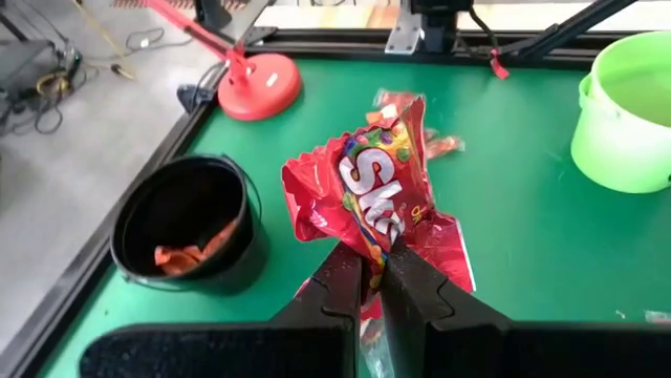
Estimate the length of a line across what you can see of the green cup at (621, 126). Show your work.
Actual size: about 16.1 cm
Edge pixels: (621, 40), (621, 190)
Size in pixels = 190 - 40 = 150 px
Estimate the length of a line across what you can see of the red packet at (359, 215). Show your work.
Actual size: about 4.4 cm
Edge pixels: (295, 233), (432, 196)
Size in pixels = sqrt((432 - 295)^2 + (233 - 196)^2) = 142 px
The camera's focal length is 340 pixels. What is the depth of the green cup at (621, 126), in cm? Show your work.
Distance from the camera = focal length * actual size / size in pixels = 340 * 16.1 / 150 = 36.5 cm
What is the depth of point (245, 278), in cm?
37.9
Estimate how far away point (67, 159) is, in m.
1.986
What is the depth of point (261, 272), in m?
0.413
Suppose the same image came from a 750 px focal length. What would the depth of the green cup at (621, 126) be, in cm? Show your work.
Distance from the camera = focal length * actual size / size in pixels = 750 * 16.1 / 150 = 80.5 cm
